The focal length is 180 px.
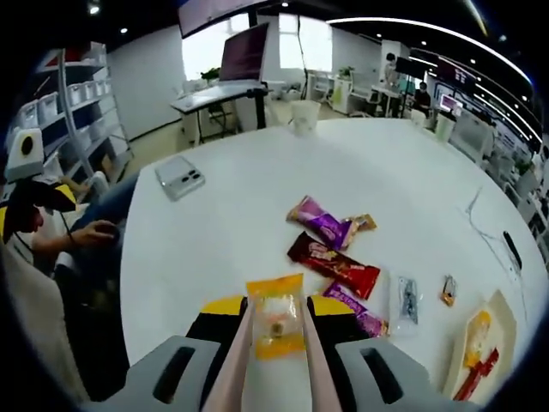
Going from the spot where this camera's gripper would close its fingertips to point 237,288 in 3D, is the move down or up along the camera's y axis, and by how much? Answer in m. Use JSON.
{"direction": "down", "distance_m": 0.020}

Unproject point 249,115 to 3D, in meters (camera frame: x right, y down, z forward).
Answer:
(-0.371, -1.275, 2.124)

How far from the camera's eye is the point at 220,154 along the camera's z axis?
1.191 feet

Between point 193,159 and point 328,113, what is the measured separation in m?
3.496

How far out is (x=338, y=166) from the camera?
1.022ft

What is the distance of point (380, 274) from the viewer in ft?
0.542

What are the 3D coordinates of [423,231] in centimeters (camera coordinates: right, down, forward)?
(21.2, 2.7, 20.1)

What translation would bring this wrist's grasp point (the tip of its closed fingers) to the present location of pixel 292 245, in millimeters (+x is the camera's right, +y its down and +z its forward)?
(5, -21, 58)

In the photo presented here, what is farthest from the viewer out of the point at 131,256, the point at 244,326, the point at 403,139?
the point at 403,139

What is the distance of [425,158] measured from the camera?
0.365m

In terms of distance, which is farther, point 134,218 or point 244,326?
point 134,218

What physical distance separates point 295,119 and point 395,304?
1.346 feet

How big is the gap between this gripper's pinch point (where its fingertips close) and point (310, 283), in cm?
4.5

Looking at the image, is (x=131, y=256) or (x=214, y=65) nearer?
(x=131, y=256)

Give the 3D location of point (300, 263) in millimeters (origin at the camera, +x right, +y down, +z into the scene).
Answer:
(24, 53, 182)

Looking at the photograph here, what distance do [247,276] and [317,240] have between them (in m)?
0.087

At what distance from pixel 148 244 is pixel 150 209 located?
0.076 meters

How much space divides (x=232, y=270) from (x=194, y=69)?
13.985 feet

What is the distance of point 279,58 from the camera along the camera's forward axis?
3.238 metres

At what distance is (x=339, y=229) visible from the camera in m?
0.193

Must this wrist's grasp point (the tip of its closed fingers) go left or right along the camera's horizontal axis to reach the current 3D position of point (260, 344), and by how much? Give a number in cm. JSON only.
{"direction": "left", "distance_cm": 2.6}

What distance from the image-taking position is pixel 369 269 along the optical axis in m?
0.160

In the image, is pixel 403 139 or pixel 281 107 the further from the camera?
pixel 281 107

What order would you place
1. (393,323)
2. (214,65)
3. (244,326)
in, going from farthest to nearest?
1. (214,65)
2. (393,323)
3. (244,326)

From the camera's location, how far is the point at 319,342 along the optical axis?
0.057 metres

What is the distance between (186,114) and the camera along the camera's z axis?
381mm

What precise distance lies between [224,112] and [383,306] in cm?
336.4
